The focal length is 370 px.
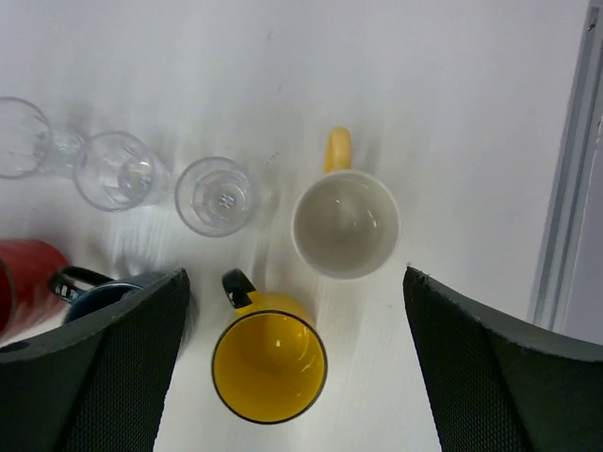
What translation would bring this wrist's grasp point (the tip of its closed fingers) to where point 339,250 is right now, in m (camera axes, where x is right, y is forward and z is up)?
(0.041, 0.212, -0.002)

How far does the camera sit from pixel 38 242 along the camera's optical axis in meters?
0.34

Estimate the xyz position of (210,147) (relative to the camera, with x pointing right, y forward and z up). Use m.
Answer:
(-0.087, 0.360, 0.078)

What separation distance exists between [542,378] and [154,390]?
10.3cm

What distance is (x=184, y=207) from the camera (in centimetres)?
35.9

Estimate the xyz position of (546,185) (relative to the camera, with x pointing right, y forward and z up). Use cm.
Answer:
(25.5, 37.7, 4.2)

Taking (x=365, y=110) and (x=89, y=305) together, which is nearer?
(x=89, y=305)

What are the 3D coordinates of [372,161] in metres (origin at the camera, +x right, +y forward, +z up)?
(0.072, 0.368, 0.065)

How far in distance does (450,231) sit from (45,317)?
1.283 ft

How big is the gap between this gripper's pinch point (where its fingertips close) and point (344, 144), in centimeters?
15.6

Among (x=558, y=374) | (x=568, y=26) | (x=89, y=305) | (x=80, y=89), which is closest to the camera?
(x=558, y=374)

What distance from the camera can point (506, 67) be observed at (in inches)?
14.74

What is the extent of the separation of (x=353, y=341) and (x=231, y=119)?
25.1cm

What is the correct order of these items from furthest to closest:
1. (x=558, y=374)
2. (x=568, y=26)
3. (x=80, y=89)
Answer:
1. (x=568, y=26)
2. (x=80, y=89)
3. (x=558, y=374)

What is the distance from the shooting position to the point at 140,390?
103 mm

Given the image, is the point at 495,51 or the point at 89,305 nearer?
the point at 89,305

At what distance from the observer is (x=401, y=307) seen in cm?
37.0

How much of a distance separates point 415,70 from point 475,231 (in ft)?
0.57

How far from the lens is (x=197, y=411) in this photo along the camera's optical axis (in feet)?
1.18

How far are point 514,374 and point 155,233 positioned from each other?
13.36 inches

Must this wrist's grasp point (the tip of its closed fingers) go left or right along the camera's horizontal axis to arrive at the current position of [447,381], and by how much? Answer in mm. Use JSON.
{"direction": "right", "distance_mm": 45}

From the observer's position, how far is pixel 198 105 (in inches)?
14.13

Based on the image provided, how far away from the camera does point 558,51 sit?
378 millimetres

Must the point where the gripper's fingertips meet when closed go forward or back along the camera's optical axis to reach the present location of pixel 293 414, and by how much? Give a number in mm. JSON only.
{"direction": "forward", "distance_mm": 131}

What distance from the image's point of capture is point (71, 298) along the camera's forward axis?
280mm

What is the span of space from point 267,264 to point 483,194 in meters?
0.23

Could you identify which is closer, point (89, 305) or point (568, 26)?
point (89, 305)
